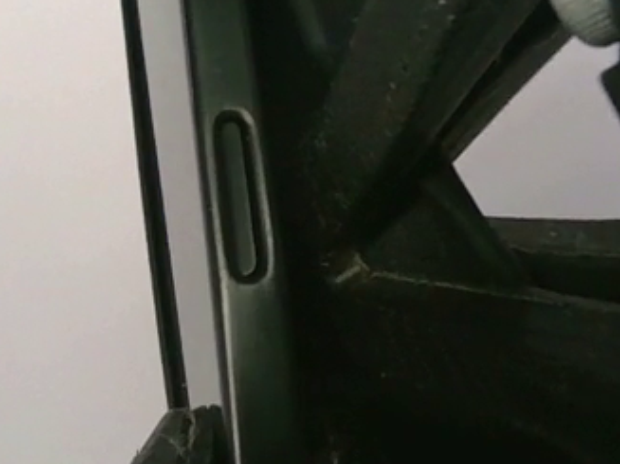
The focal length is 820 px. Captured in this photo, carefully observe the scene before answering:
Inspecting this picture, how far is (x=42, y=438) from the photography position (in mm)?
443

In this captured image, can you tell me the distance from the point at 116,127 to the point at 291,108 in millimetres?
322

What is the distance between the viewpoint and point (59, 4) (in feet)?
1.256

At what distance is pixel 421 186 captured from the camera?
0.093 meters

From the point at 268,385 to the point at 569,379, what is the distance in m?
0.028

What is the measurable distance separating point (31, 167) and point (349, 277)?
1.107 feet

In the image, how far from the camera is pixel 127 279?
424mm

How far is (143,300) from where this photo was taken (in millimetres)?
428

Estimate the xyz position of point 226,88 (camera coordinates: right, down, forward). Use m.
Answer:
(-0.009, -0.016, 0.087)

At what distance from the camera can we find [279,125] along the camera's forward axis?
0.095 meters

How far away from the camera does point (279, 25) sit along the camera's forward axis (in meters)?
0.097

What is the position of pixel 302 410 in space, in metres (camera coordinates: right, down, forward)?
(-0.001, 0.017, 0.082)

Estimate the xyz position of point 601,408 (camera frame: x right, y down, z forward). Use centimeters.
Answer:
(2.3, 1.4, 7.0)

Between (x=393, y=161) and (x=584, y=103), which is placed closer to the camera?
(x=393, y=161)

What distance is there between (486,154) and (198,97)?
366 millimetres

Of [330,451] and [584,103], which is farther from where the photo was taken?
[584,103]

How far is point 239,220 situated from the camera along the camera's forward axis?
0.085 m

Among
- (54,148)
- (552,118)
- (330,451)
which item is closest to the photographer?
(330,451)

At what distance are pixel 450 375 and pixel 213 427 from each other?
25 mm

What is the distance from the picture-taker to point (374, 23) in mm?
71

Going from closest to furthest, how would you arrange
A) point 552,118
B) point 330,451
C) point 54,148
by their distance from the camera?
point 330,451
point 54,148
point 552,118

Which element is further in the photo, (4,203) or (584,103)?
(584,103)

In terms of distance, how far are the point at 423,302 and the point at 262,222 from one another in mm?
19
